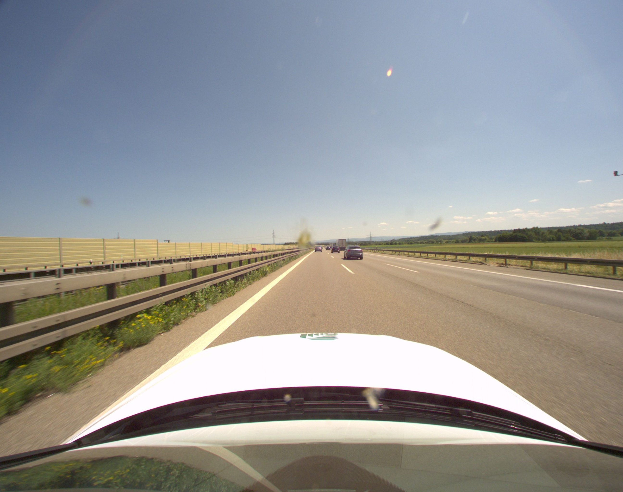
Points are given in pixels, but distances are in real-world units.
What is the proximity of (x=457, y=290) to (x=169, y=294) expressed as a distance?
8.18 metres

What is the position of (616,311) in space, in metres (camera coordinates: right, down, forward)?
(6.69, 1.46, 5.18)

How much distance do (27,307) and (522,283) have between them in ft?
44.2

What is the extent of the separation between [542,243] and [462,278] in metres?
97.1

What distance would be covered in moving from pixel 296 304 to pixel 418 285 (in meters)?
5.09

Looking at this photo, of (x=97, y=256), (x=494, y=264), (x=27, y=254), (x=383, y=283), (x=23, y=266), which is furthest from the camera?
(x=97, y=256)

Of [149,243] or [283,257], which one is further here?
[149,243]

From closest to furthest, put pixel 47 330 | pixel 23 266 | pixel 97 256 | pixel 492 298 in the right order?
pixel 47 330, pixel 492 298, pixel 23 266, pixel 97 256

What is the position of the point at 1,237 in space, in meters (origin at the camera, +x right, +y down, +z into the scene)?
(-27.55, -0.63, 20.45)

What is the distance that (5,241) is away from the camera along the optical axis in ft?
68.0

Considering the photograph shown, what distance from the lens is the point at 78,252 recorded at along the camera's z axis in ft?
88.3

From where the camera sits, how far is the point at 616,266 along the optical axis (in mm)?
11779

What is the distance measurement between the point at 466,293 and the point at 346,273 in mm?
6604

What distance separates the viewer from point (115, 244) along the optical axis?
31811 mm

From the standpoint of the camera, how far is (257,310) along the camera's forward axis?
5.62m

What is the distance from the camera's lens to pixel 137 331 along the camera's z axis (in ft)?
11.9

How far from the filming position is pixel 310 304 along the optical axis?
20.2 ft

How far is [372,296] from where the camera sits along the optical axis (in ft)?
22.9

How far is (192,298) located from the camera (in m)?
6.42

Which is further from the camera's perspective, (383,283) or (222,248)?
(222,248)

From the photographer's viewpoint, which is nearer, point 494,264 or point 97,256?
point 494,264

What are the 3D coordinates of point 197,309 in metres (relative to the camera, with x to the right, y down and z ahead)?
(-2.82, 1.52, 5.56)

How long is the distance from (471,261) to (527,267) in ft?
16.7
